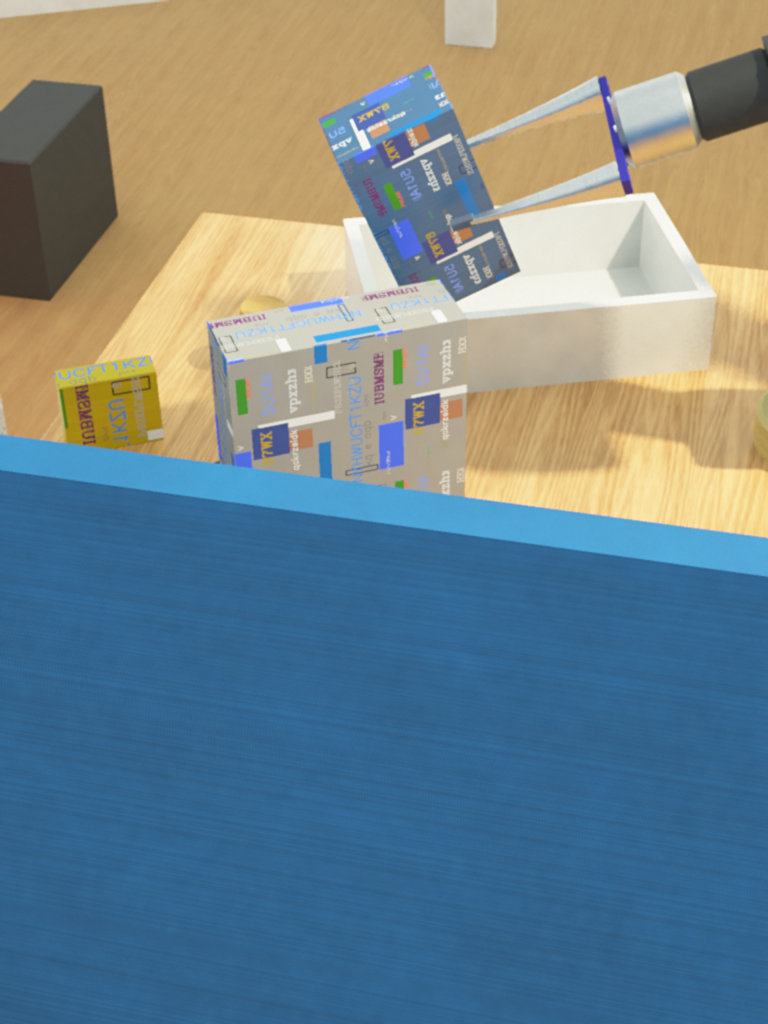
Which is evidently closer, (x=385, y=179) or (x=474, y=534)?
(x=474, y=534)

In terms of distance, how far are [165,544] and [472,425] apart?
0.896 metres

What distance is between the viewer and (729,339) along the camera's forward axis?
5.159 ft

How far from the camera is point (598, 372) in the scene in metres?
1.516

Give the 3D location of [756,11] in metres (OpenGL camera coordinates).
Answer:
(0.952, 1.279, -4.382)

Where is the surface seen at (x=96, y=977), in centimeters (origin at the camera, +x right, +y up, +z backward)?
(-12.6, -20.4, -75.1)

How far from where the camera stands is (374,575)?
1.882 ft

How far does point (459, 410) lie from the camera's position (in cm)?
123.6

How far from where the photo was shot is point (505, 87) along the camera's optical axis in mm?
4026

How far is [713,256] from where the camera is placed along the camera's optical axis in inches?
132.29

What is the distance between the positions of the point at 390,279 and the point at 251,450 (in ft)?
1.614

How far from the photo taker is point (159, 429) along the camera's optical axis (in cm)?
145.0

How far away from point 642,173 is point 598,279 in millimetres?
2085

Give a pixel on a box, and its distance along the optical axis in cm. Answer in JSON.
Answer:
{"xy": [347, 389], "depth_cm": 119.4}

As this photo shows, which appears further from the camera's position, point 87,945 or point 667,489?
point 667,489

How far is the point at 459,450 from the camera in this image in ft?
4.126

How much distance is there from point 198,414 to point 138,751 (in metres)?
0.853

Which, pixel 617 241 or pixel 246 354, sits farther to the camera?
pixel 617 241
